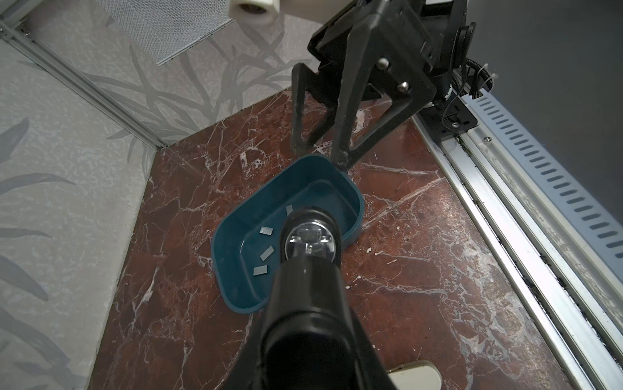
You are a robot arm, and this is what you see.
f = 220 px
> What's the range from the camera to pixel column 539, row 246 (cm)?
27.3
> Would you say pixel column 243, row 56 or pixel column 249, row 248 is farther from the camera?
pixel column 243, row 56
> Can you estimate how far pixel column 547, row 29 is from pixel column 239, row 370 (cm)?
67.0
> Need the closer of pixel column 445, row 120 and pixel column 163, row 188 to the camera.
pixel column 445, row 120
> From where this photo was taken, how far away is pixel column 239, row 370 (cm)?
6.2
